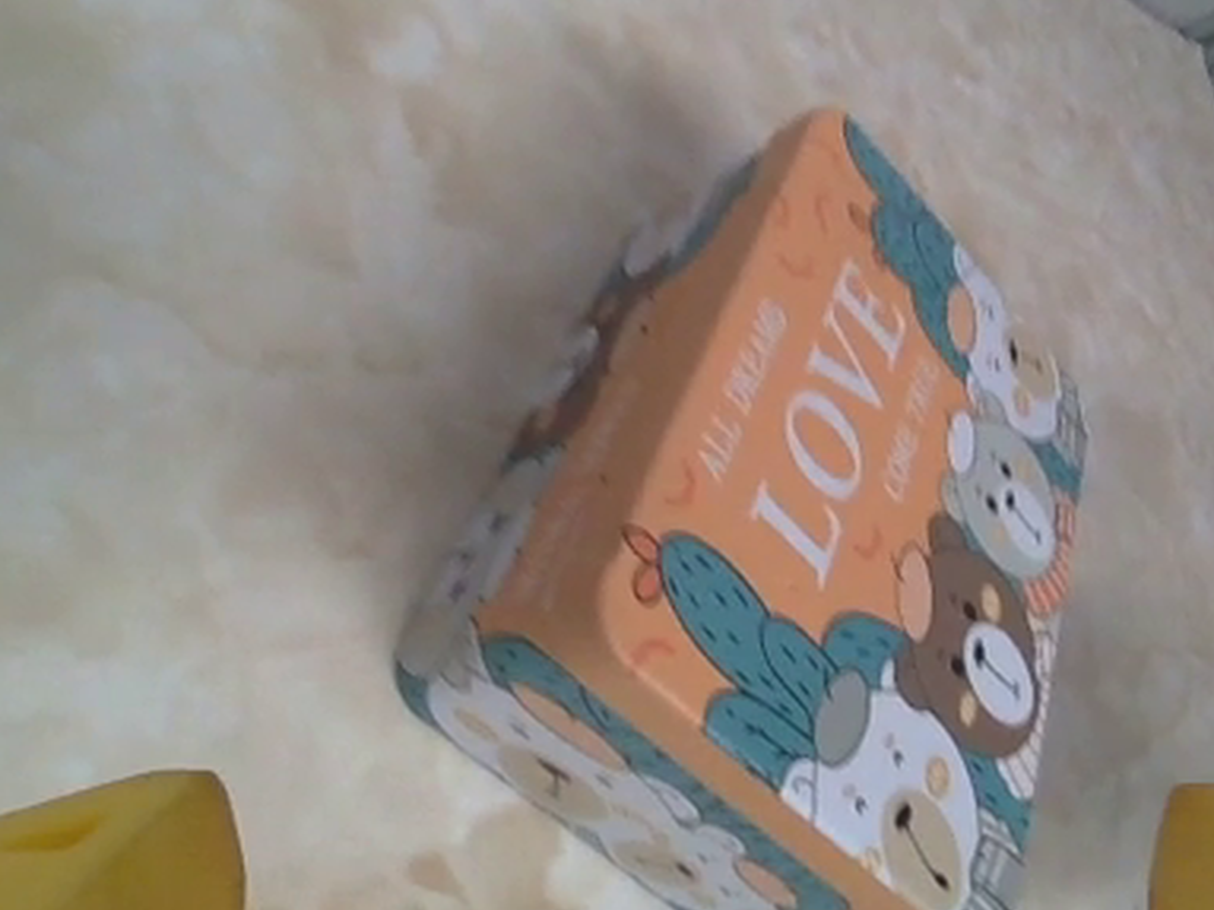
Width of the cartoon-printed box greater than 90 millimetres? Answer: yes
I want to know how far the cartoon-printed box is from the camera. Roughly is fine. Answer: 241 millimetres
